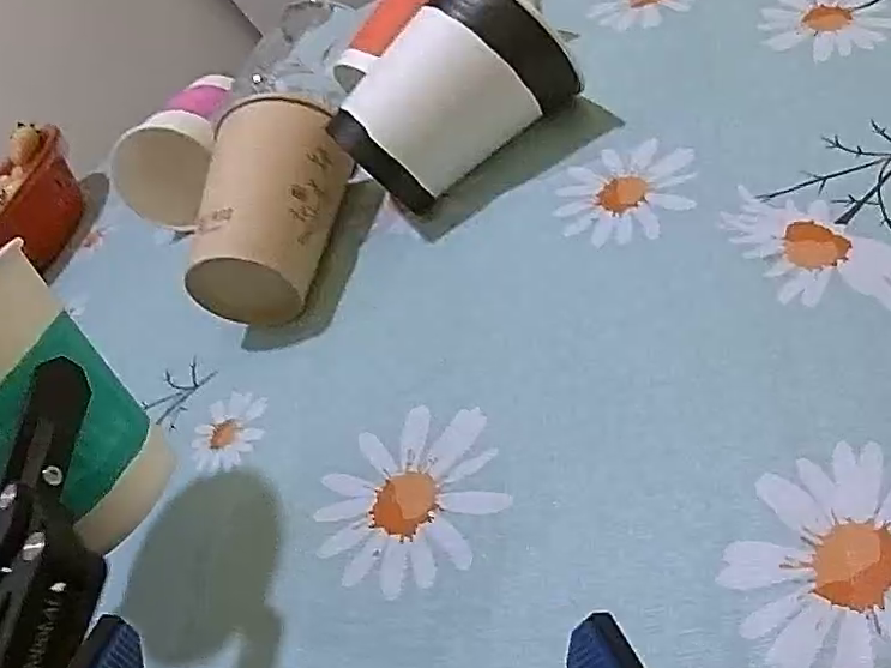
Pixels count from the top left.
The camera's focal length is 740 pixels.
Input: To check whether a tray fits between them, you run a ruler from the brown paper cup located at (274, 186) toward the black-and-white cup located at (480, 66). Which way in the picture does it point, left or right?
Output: Right
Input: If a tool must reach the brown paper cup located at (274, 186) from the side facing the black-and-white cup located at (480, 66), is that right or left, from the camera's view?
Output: Right
